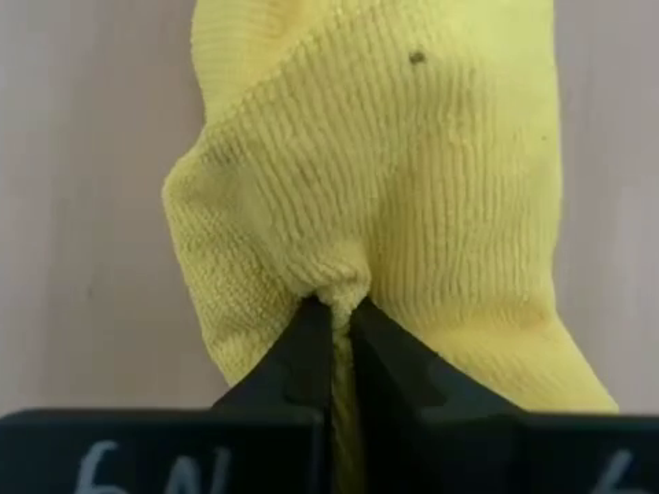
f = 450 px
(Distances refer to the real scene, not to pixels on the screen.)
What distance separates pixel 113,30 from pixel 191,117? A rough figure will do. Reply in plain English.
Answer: The direct distance between pixel 113,30 and pixel 191,117 works out to 3 centimetres.
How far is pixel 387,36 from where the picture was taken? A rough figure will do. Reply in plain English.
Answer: The estimated depth of pixel 387,36 from the camera is 9 centimetres.
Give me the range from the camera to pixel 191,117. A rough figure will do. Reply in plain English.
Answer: The z-distance from the camera to pixel 191,117 is 12 centimetres.
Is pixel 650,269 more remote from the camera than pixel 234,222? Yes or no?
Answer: yes
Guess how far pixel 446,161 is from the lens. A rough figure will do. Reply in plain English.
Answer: The scene depth at pixel 446,161 is 10 centimetres.
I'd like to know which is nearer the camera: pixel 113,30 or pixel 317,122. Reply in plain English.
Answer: In this photo, of pixel 113,30 and pixel 317,122, the one closer to the camera is pixel 317,122.
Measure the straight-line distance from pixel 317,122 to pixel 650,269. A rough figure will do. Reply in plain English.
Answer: Pixel 317,122 and pixel 650,269 sit about 11 centimetres from each other.
